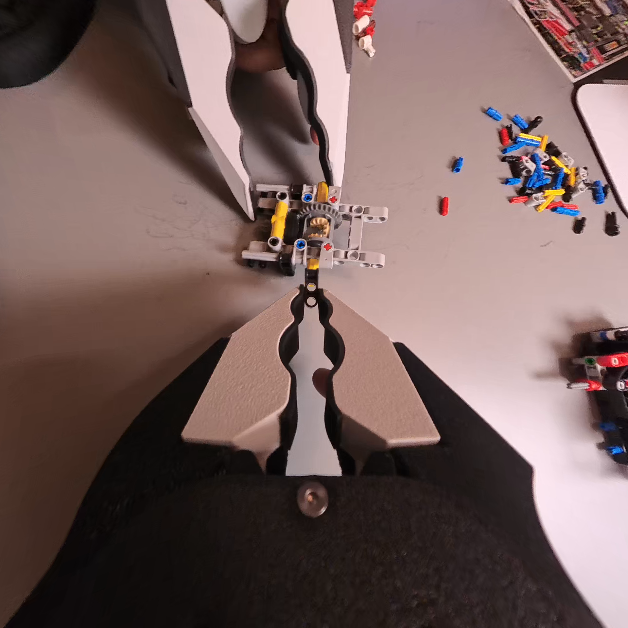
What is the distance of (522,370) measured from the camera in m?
0.196

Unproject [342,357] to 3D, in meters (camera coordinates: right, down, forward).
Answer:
(0.010, 0.015, 0.089)

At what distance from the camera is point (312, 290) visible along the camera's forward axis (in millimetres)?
145

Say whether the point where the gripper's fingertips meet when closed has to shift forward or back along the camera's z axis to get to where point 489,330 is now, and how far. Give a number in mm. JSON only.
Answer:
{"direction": "forward", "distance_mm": 46}

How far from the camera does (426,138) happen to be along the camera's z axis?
0.227m

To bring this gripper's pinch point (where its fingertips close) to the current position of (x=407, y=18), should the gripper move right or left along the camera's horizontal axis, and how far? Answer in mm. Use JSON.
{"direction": "right", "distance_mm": 90}

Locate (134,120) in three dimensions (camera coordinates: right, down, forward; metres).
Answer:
(-0.123, -0.132, 0.180)

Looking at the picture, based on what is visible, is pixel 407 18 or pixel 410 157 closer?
pixel 410 157

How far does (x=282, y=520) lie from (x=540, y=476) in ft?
0.731

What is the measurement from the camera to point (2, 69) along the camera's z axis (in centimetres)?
16.1

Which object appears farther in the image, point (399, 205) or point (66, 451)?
point (399, 205)

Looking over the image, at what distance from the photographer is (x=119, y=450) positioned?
0.062 metres

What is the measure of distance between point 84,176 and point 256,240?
0.113 metres

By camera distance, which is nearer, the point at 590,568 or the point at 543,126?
the point at 590,568

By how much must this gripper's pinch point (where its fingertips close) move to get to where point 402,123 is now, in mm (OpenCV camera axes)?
(75, -148, 73)

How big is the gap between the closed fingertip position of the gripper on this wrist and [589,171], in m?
0.314

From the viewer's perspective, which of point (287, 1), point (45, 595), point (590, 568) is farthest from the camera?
point (590, 568)

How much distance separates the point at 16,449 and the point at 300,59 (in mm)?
246

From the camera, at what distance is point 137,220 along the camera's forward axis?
16.7 centimetres

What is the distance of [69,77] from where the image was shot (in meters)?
0.178

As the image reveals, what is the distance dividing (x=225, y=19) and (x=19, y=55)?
13.3 cm

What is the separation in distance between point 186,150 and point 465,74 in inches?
10.65

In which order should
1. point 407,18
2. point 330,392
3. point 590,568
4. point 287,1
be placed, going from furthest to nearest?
point 407,18 > point 590,568 > point 287,1 > point 330,392

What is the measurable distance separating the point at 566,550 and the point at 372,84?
377mm

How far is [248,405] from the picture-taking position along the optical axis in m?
0.072

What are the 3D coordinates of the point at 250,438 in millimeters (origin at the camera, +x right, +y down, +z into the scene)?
(-15, 30, 64)

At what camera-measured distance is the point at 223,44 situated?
0.127 m
